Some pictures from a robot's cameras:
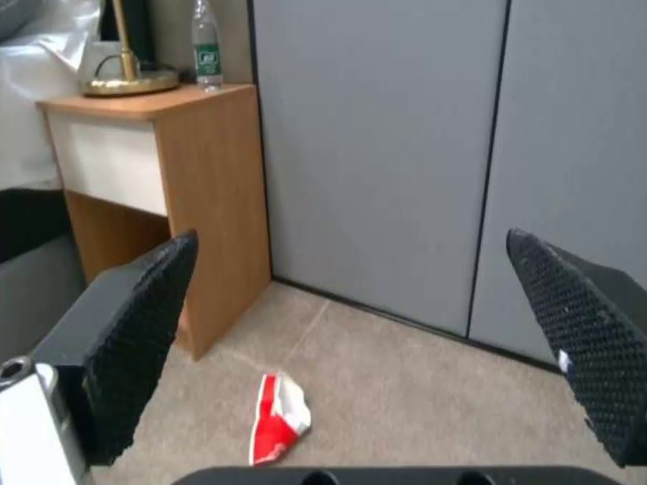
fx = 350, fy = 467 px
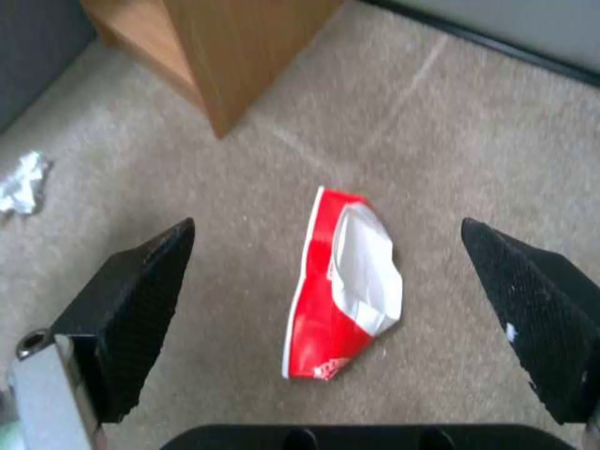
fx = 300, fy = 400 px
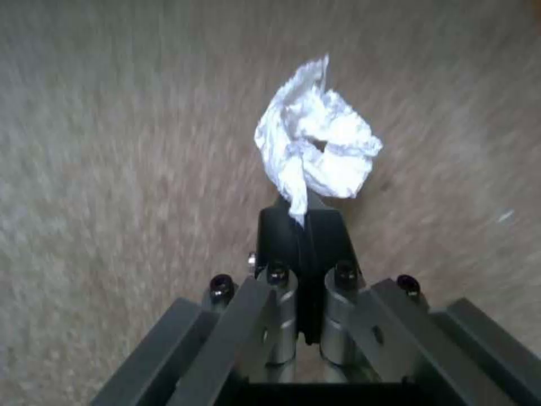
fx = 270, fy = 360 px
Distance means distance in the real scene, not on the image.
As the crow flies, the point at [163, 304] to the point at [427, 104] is 20 cm.
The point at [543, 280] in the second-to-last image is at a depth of 8 cm.
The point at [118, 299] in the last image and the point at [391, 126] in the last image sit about 19 cm from each other.
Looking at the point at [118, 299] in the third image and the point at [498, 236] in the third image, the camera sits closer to the point at [118, 299] in the third image.
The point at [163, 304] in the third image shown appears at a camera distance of 15 cm.
